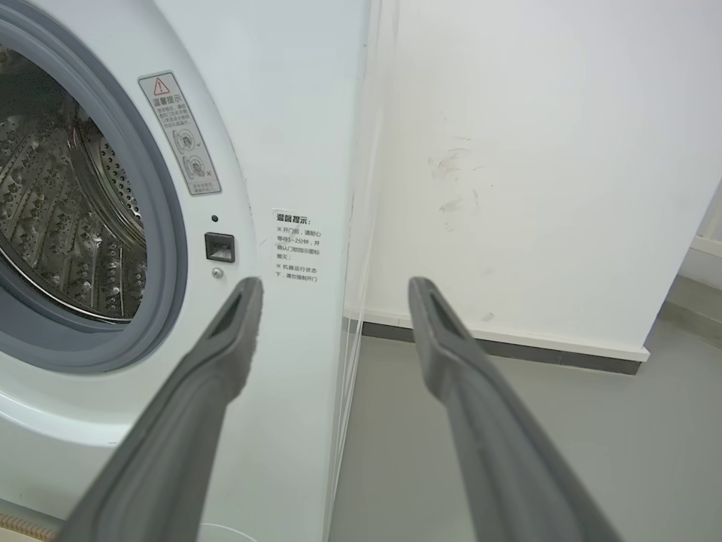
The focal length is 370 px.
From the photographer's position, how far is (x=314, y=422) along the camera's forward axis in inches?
12.50

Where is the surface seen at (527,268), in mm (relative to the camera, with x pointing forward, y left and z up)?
(870, -376, 6)

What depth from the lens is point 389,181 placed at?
2.709ft

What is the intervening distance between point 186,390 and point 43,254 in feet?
2.28

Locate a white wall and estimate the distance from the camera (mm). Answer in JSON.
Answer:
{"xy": [565, 187], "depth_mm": 794}

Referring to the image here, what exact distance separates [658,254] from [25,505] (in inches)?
48.76

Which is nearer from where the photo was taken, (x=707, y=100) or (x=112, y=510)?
(x=112, y=510)

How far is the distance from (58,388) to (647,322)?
1.12 metres

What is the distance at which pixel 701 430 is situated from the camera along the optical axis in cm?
80.6

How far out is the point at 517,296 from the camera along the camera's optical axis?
90.2 centimetres

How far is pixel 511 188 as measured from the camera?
80.5 cm

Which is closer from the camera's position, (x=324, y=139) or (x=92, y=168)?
(x=324, y=139)

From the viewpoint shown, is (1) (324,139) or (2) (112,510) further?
(1) (324,139)

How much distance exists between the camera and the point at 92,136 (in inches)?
25.70

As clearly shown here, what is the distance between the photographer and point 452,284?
0.91 meters

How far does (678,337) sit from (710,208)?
413mm

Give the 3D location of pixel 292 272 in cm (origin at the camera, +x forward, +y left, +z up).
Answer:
(25.5, 4.8, -0.1)

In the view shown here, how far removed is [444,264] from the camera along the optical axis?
891 mm
